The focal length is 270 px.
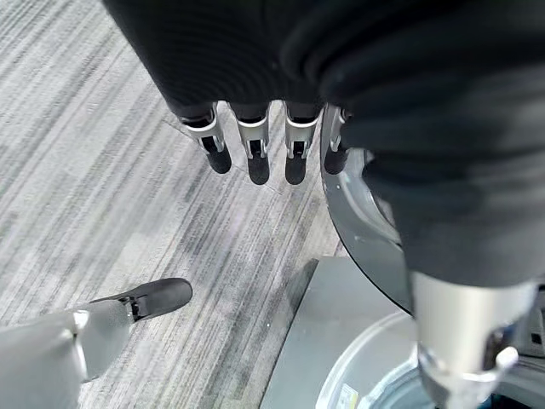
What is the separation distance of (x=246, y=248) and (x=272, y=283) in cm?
10.0

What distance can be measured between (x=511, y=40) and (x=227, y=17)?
5.2 cm

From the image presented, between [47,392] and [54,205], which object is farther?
[54,205]

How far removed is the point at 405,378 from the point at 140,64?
2.337ft

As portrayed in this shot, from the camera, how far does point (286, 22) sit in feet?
0.180

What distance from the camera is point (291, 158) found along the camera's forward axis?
0.162m

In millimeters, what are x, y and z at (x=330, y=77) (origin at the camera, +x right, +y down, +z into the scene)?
(12, -33, 62)

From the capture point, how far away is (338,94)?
0.210 ft

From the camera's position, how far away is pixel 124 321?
0.323m

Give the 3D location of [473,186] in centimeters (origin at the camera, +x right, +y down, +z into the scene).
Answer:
(3.9, -0.7, 5.3)

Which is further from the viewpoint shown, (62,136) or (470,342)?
(62,136)

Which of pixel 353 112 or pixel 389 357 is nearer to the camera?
pixel 353 112

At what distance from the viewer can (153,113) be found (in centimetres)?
53.3

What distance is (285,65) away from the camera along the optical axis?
0.067m

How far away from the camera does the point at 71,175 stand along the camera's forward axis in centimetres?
48.6

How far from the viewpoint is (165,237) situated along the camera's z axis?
1.703ft

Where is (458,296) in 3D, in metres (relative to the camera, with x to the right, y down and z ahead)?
(0.045, 0.019, 0.067)

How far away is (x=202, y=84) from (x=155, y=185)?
493 millimetres

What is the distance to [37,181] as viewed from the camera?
469 mm

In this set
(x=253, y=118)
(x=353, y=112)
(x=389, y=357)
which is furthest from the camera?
(x=389, y=357)

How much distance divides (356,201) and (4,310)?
23.08 inches

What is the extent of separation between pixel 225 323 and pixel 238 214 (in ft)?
0.748

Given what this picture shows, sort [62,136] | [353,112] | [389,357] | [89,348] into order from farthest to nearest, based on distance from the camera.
[62,136]
[389,357]
[89,348]
[353,112]
